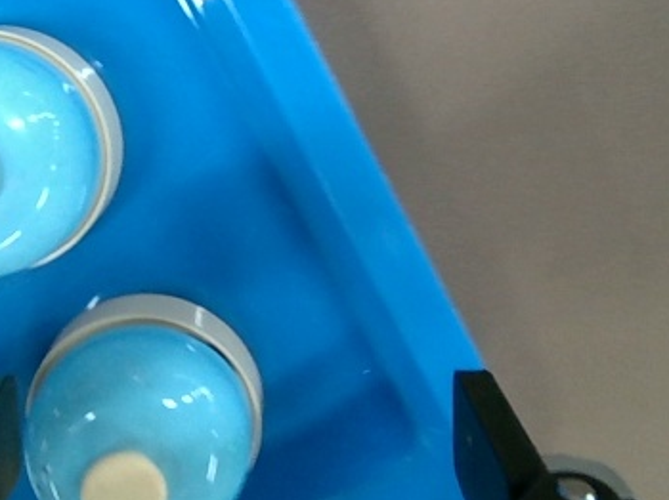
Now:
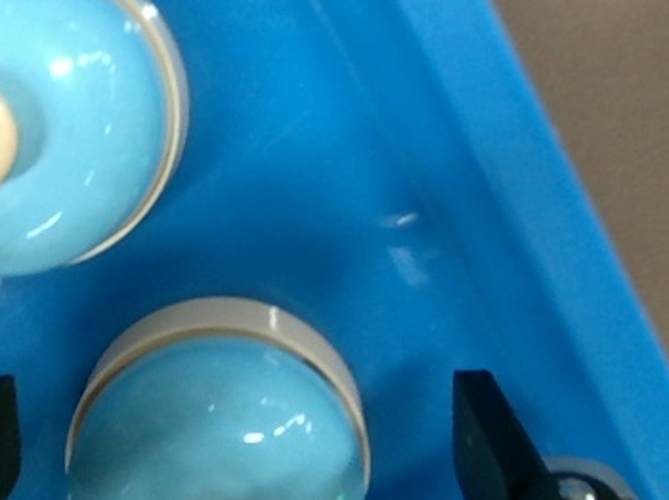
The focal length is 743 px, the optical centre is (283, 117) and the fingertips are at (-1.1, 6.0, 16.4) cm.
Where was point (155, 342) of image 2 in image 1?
[98, 327]
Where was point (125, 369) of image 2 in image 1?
[74, 347]
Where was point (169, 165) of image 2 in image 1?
[105, 190]
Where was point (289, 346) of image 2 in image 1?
[200, 335]
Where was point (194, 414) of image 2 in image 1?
[122, 382]
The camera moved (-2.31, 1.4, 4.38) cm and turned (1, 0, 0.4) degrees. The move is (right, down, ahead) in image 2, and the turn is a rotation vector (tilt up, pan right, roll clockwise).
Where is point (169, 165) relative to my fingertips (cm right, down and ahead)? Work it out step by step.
Same point in image 1: (105, 190)
Lens distortion: small
With the camera's turn undone = (105, 190) rotated by (-1, 0, -0.4) degrees = (105, 204)
Disparity in x = 105 − 169 = -64 px
Pixels from centre = 105 − 283 = -178 px
Depth = (focal length × move right − pixels from centre × move ahead) / disparity = (743 × (-2.31) − (-178) × 4.38) / (-64) = (-1716.33 − (-779.64)) / (-64) = -936.69 / (-64) = 14.6 cm
Right of the camera = (x − centre x) × depth / focal length = (169 − 283) × 14.6 / 743 = -2.2 cm
Down from the camera = (y − centre y) × depth / focal length = (165 − 117) × 14.6 / 743 = 0.9 cm
Offset = (right, down, depth) − fingertips = (-2.2, 0.9, 14.6) − (-1.1, 6.0, 16.4) = (-1.1, -5.1, -1.8) cm
Between the fingers? no
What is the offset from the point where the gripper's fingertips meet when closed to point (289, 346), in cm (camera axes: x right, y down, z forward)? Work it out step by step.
Same point in image 1: (200, 335)
Lens distortion: small
With the camera's turn undone = (200, 335) rotated by (-1, 0, -0.4) degrees = (201, 350)
Disparity in x = 201 − 289 = -88 px
Pixels from centre = 201 − 283 = -82 px
Depth = (focal length × move right − pixels from centre × move ahead) / disparity = (743 × (-2.31) − (-82) × 4.38) / (-88) = (-1716.33 − (-359.16)) / (-88) = -1357.17 / (-88) = 15.4 cm
Right of the camera = (x − centre x) × depth / focal length = (289 − 283) × 15.4 / 743 = 0.1 cm
Down from the camera = (y − centre y) × depth / focal length = (346 − 117) × 15.4 / 743 = 4.7 cm
Offset = (right, down, depth) − fingertips = (0.1, 4.7, 15.4) − (-1.1, 6.0, 16.4) = (1.2, -1.3, -1.0) cm
Between the fingers? maybe
